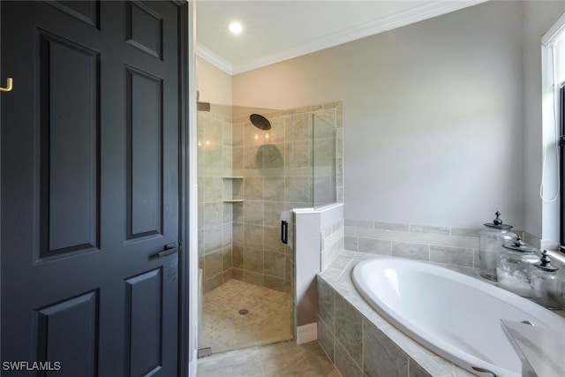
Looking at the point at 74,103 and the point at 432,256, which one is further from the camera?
the point at 432,256

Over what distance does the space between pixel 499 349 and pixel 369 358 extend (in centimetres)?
86

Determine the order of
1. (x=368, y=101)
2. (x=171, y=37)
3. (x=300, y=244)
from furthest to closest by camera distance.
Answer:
(x=368, y=101) > (x=300, y=244) > (x=171, y=37)

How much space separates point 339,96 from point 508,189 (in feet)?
5.49

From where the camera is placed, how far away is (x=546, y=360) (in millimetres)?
544

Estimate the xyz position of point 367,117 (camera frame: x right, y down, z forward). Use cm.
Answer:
(87, -72, 217)

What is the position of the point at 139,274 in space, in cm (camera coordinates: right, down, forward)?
(-74, 44, 110)

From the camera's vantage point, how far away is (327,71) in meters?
2.37

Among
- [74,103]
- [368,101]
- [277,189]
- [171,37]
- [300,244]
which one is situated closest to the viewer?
[74,103]

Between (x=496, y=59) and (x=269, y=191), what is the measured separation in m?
2.35

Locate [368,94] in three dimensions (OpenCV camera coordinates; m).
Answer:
(0.87, -0.95, 2.17)

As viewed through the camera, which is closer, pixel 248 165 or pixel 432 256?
pixel 432 256

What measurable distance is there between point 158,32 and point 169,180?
83 centimetres

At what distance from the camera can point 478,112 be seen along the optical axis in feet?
5.88

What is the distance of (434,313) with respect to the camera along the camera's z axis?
5.40 ft

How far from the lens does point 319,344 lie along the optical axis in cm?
171

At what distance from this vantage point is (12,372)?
0.75 meters

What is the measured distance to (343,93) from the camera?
2.28m

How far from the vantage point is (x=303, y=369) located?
1.47 meters

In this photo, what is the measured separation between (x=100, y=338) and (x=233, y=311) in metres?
1.37

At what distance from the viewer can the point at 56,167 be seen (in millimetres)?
835

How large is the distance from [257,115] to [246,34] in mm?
805

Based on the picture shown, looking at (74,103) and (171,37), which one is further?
(171,37)
